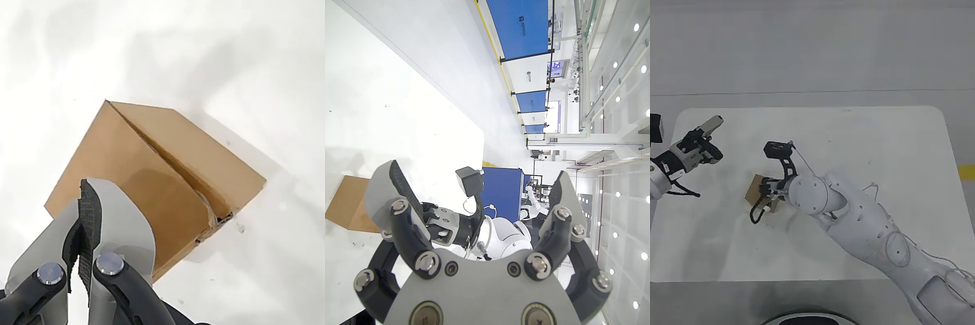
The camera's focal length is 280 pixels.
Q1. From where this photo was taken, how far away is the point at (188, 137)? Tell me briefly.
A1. Roughly 16.5 centimetres from the viewpoint.

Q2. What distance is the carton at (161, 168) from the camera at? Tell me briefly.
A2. It's about 12.7 centimetres away.

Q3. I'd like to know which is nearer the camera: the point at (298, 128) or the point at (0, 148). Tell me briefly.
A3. The point at (298, 128) is in front.

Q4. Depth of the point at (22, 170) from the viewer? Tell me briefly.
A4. Its depth is about 29.5 centimetres.

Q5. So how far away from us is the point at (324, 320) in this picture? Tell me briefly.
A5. It's 17.5 centimetres away.

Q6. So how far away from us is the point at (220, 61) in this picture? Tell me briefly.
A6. Depth: 19.3 centimetres.

